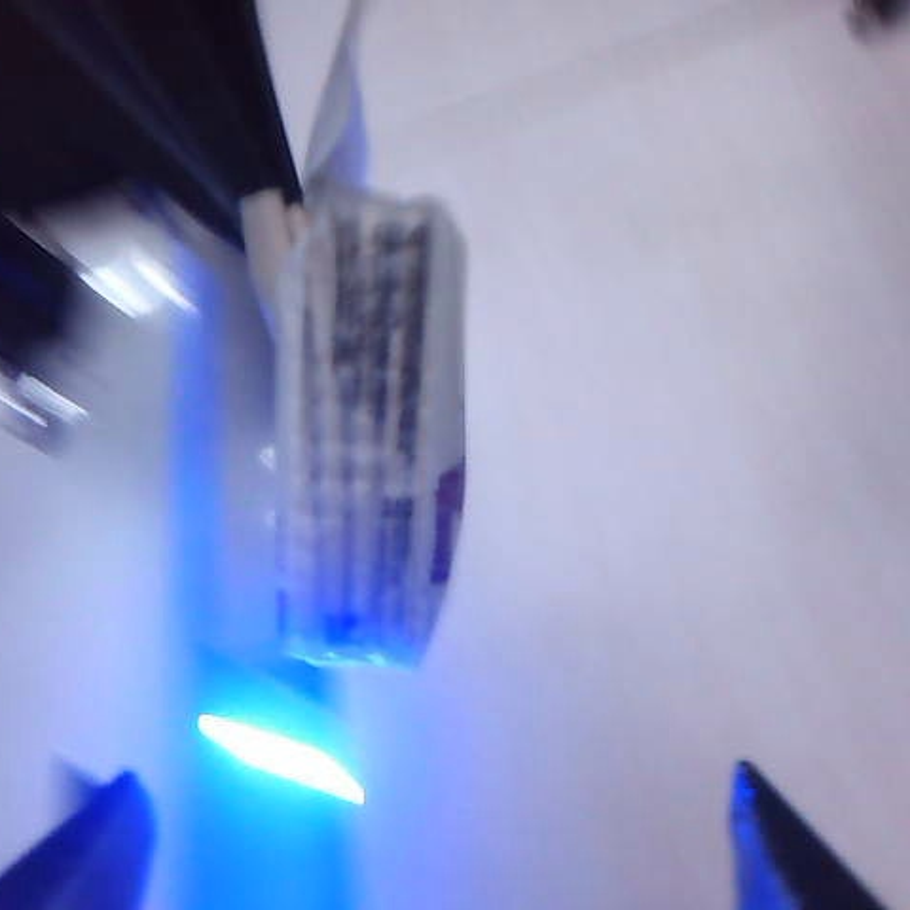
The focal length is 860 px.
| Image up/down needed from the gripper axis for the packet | Up. |
